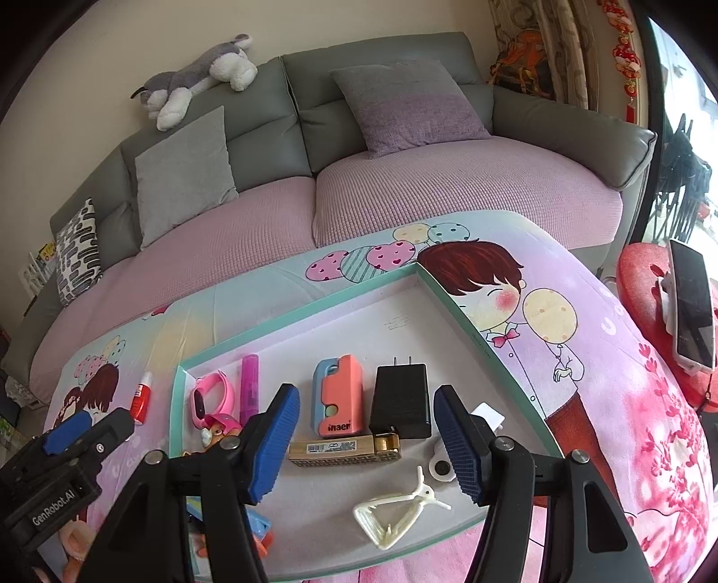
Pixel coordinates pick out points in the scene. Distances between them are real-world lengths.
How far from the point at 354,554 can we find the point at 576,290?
31.7cm

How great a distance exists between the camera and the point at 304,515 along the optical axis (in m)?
0.163

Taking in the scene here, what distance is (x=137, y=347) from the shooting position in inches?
13.49

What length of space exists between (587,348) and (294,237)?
489 millimetres

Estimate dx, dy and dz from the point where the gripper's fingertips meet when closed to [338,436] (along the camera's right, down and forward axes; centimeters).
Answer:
(-2.0, 5.0, 5.7)

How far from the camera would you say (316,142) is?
0.788 metres

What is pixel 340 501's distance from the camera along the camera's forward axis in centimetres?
16.7

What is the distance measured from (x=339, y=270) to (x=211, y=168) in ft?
2.257

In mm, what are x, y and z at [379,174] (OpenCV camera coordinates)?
(34, -319, 561)

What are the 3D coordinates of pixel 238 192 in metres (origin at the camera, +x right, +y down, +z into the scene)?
(-0.423, -0.418, 0.789)

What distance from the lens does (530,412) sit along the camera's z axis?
0.157m

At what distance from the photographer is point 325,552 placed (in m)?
0.141

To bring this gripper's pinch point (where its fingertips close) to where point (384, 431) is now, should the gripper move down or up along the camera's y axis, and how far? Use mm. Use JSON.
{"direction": "down", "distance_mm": 42}

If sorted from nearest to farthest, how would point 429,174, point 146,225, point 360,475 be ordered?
point 360,475 < point 429,174 < point 146,225

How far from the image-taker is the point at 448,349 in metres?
0.234

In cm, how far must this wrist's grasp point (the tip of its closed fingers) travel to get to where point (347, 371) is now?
9.0

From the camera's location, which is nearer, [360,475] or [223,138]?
[360,475]

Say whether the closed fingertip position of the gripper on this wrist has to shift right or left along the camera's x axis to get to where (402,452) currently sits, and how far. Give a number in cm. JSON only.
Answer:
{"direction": "right", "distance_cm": 2.7}

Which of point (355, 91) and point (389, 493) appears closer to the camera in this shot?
point (389, 493)

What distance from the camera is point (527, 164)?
503 millimetres

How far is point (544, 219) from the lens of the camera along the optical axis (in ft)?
1.441

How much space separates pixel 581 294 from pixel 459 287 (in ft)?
0.460

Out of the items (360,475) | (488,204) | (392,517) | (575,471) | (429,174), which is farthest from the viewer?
(429,174)

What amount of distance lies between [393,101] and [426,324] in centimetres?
73.9

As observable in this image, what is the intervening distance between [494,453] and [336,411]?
14.5 centimetres

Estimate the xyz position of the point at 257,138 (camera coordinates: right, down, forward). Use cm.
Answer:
(-36.9, -61.5, 75.7)
